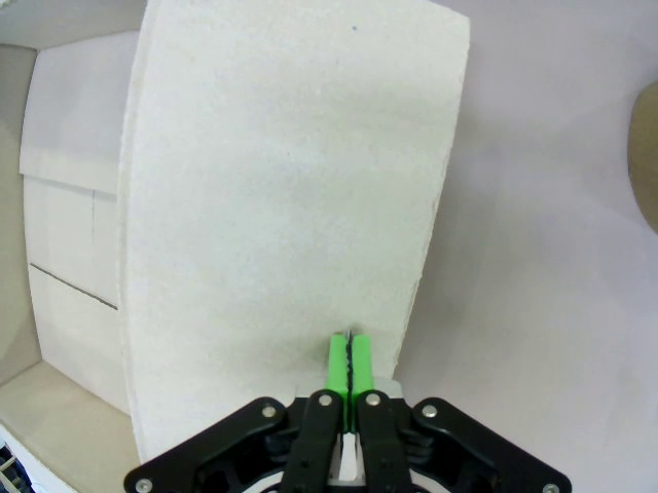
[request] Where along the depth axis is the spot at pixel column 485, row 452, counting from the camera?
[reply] approximately 7.7 cm
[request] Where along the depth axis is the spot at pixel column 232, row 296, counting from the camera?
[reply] approximately 13.3 cm
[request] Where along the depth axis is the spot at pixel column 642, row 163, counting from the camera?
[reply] approximately 15.0 cm
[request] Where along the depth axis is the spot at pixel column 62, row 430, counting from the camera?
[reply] approximately 25.5 cm
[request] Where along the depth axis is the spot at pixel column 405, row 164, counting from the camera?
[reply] approximately 12.5 cm
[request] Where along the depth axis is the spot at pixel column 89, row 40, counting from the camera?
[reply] approximately 21.3 cm
